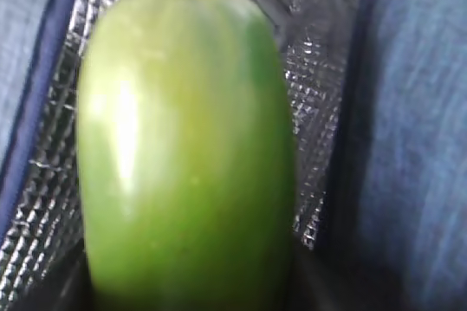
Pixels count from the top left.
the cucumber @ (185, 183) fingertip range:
0.05 meters
